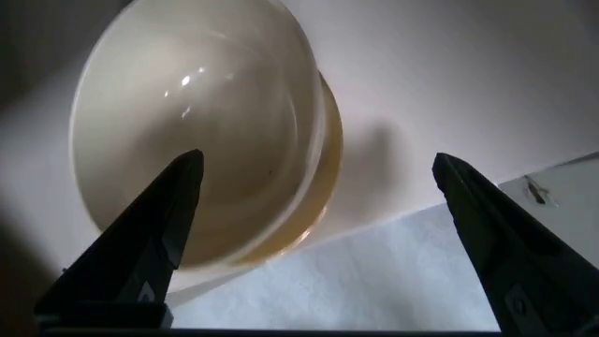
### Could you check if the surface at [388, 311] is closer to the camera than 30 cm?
No.

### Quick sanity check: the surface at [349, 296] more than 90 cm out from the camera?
No.

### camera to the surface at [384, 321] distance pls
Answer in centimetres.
54.5

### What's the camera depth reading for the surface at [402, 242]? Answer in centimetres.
52.7

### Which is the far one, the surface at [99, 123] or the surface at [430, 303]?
surface at [430, 303]

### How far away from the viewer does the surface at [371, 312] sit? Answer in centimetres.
55.4

